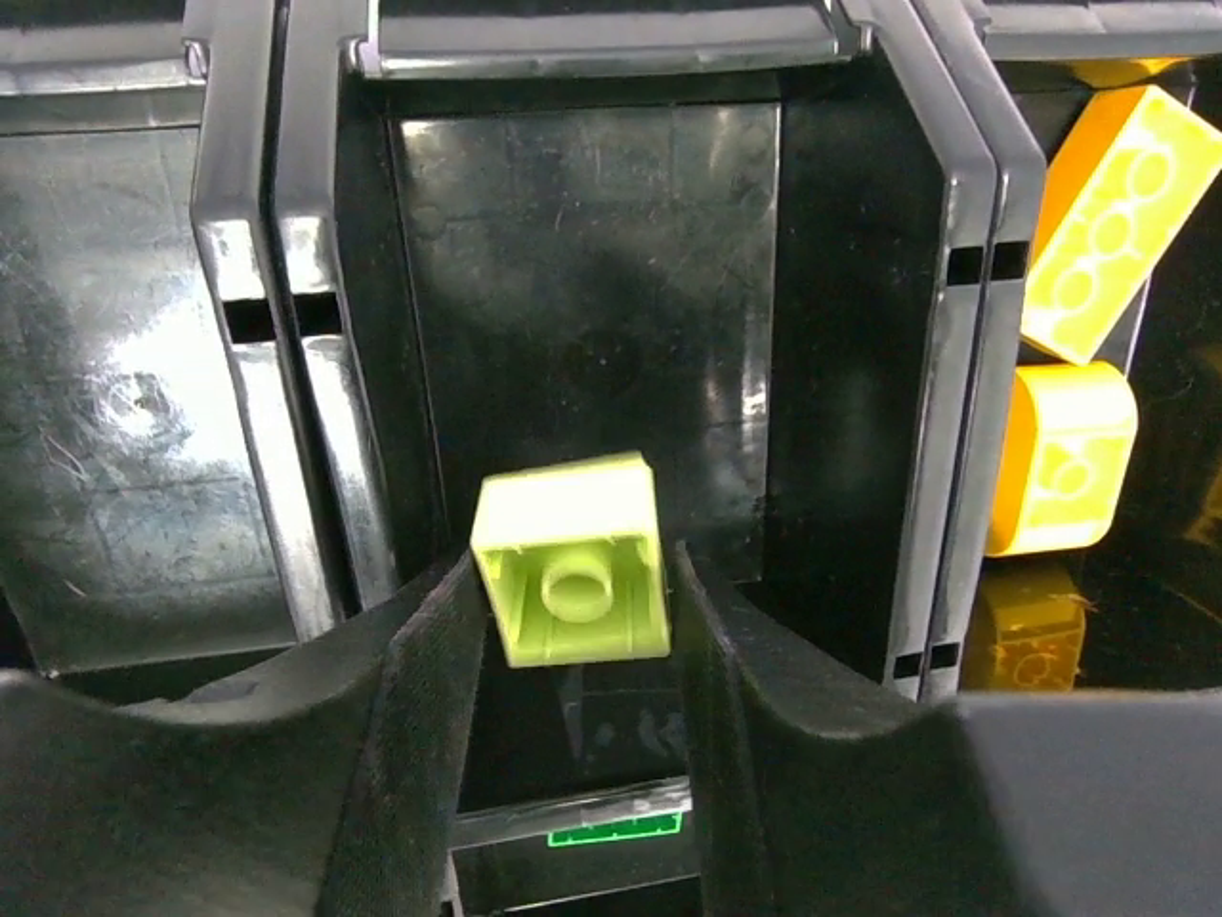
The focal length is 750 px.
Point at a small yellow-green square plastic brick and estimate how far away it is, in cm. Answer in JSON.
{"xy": [566, 545], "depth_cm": 13.7}
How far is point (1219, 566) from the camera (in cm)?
21.6
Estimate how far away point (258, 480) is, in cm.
12.6
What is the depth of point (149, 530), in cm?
20.6
